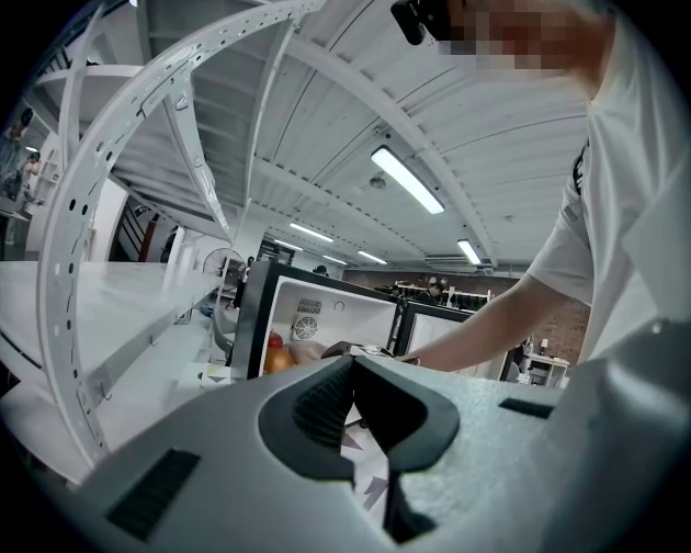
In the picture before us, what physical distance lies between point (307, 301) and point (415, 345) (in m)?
0.375

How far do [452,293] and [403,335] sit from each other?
4.302m

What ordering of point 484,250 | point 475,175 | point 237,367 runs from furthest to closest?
point 484,250, point 475,175, point 237,367

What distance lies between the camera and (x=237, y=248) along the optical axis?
436.0 cm

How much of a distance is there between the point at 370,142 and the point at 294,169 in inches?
54.59

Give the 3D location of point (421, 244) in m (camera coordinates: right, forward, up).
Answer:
(1.950, 3.967, 0.831)

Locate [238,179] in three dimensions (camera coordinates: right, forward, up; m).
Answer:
(-0.826, 1.040, 0.748)

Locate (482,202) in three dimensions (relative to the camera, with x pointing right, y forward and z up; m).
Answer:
(1.946, 1.838, 1.059)

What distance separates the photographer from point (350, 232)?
4.353 meters

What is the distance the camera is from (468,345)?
25.2cm

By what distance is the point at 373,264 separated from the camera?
5131mm

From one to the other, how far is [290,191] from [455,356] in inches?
142.51

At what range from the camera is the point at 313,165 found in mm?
2182

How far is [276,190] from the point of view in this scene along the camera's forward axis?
3.100 meters

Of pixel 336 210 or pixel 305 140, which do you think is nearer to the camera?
pixel 305 140

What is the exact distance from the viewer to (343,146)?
1.719 metres

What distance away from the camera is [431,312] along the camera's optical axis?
0.464 m

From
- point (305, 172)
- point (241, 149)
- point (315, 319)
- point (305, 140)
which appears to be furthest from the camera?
point (305, 172)

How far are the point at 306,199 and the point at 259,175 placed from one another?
104.1 cm

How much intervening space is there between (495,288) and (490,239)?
4.942ft

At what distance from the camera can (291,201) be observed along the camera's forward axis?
136.23 inches

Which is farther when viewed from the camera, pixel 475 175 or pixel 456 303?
pixel 456 303

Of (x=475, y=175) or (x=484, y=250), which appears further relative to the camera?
(x=484, y=250)
